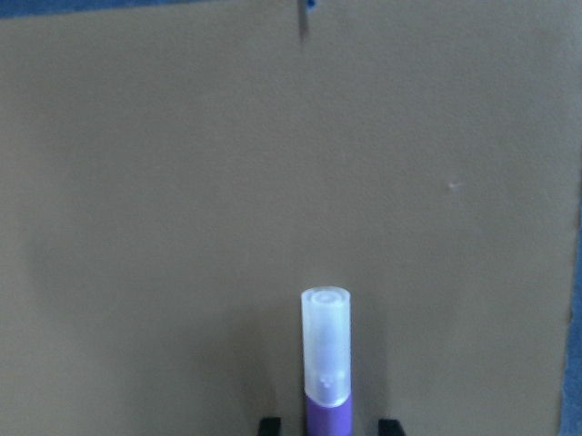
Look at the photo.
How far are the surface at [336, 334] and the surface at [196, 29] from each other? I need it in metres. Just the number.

0.103

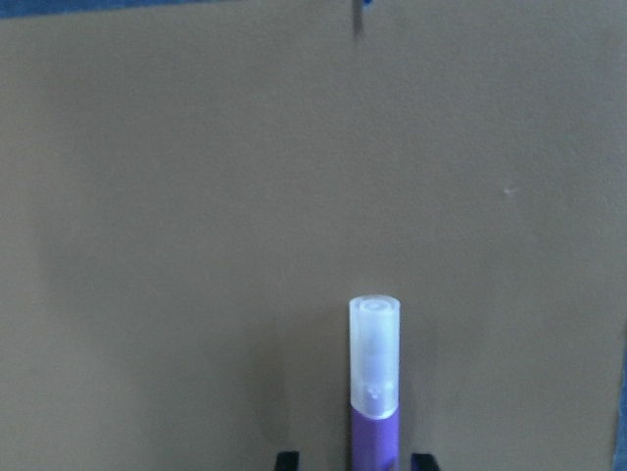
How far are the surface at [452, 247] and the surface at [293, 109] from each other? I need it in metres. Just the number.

0.066

